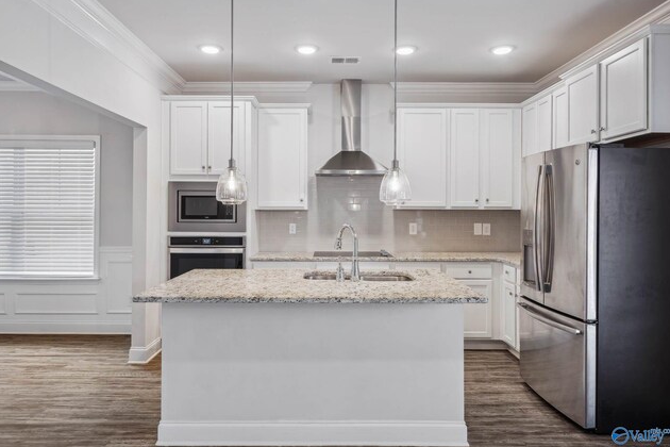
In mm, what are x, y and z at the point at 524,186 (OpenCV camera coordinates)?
(1421, -275, 3463)

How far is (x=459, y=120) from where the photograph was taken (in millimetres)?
4719

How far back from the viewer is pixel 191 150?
448 cm

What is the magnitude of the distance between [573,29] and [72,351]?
525 centimetres

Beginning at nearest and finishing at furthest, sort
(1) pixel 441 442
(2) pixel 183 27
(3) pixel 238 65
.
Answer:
(1) pixel 441 442, (2) pixel 183 27, (3) pixel 238 65

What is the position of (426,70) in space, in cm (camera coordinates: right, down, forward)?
(91, -151, 459)

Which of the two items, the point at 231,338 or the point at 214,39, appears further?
the point at 214,39

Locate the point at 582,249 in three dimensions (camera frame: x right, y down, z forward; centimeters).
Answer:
(149, 16, 279)

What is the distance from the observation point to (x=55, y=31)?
9.27 ft

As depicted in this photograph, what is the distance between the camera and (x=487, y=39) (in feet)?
12.4

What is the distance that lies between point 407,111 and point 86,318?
415cm

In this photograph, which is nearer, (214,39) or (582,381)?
(582,381)

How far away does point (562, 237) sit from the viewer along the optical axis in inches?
117

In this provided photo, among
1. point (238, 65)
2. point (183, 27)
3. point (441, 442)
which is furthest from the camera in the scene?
point (238, 65)

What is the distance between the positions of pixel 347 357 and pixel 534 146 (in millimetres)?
2979

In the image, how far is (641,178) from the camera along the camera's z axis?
275cm

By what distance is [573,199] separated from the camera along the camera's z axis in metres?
2.87

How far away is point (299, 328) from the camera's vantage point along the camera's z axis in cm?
266

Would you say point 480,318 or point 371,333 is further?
point 480,318

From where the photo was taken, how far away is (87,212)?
16.7 feet

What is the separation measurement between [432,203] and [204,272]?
2.49 m

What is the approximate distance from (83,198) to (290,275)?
321cm

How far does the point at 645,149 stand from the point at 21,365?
507 cm
